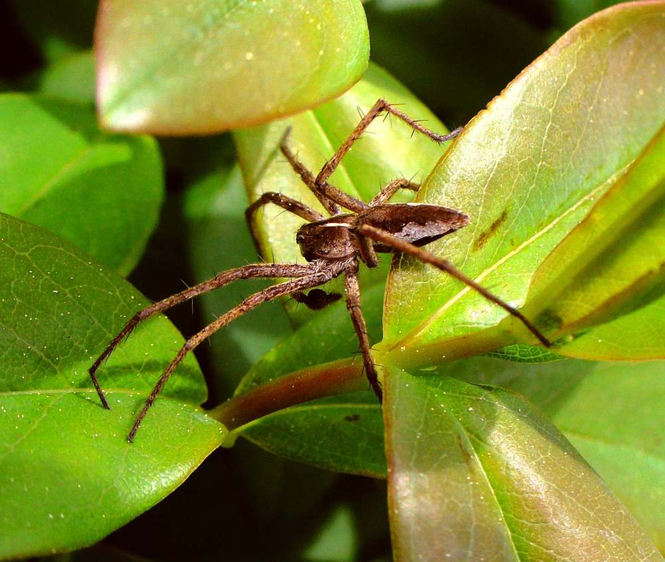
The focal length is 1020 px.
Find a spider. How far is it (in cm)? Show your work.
Position in the image: (328, 252)
Endpoints: (92, 375), (461, 129)
Apparent span = √((461 − 92)² + (375 − 129)²) = 443 px
Physical span ≈ 2.9 cm
Depth = focal length × physical span ÷ apparent span = 1020 × 2.9 ÷ 443 = 6.7 cm
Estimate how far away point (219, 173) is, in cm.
7.4
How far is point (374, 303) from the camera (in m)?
0.065
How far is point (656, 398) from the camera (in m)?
0.063
